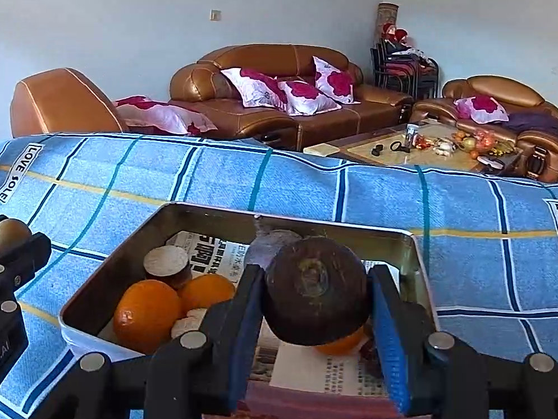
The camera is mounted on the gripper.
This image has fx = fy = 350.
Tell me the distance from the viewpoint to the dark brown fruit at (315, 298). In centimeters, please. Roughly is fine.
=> 10 cm
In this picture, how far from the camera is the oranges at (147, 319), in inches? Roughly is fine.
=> 6 in
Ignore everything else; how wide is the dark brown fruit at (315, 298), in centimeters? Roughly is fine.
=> 3 cm
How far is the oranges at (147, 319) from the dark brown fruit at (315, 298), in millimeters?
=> 112 mm
